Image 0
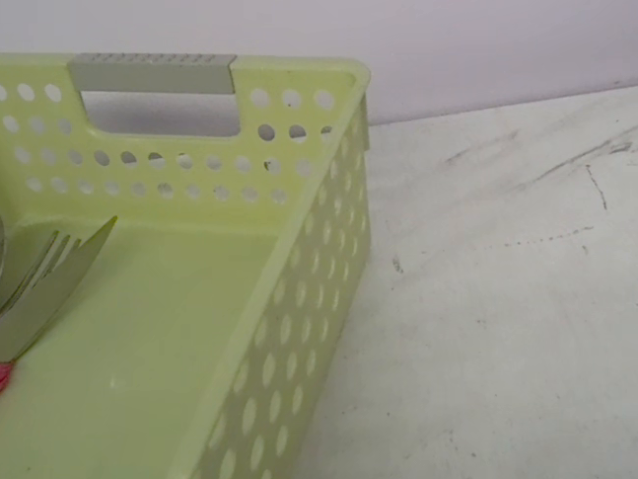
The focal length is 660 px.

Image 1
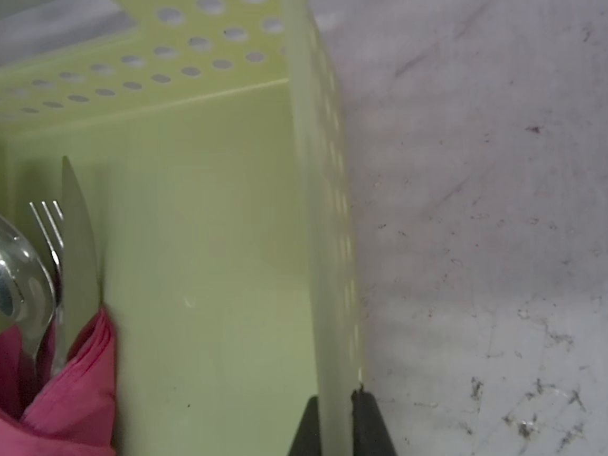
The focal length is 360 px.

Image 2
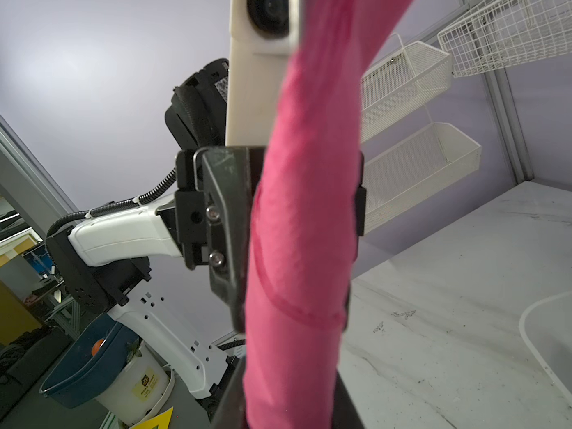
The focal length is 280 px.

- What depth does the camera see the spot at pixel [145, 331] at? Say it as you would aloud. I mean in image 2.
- sixteen inches
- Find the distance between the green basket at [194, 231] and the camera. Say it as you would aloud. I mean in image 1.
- seven inches
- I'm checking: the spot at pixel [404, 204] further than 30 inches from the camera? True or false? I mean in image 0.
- false
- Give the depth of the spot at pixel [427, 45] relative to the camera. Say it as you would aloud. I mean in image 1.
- six inches
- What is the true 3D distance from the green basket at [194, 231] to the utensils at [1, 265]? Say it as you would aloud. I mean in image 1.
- four inches
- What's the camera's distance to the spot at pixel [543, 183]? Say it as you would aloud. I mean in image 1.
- five inches
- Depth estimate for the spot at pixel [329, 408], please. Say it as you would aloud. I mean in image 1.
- three inches
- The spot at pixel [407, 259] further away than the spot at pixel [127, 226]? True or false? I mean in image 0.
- false
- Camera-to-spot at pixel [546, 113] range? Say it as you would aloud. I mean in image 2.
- twenty-three inches
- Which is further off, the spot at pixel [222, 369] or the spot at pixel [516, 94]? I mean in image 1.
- the spot at pixel [222, 369]
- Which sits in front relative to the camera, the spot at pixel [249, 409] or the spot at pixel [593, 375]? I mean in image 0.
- the spot at pixel [249, 409]
